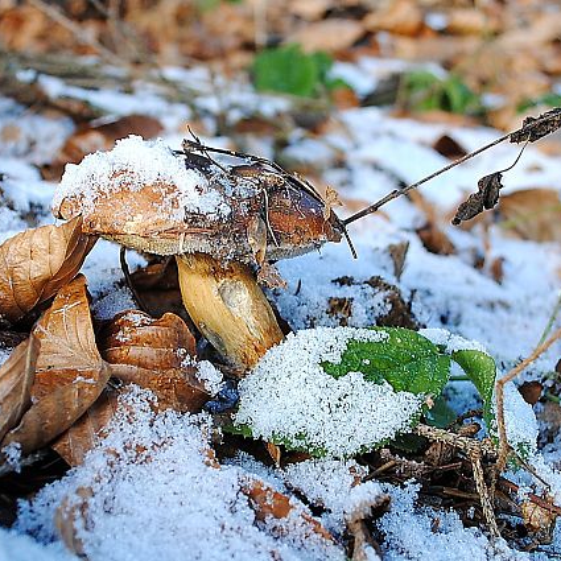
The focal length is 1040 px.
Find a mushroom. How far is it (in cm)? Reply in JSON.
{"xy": [203, 229], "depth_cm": 28.1}
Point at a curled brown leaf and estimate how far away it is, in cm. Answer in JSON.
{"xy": [62, 370], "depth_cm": 27.6}
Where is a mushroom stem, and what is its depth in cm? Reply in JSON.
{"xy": [227, 308], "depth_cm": 30.9}
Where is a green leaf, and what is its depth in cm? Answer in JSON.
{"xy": [396, 362], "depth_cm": 29.2}
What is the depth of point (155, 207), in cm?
28.0
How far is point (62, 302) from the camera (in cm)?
29.7
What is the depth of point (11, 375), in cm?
25.6
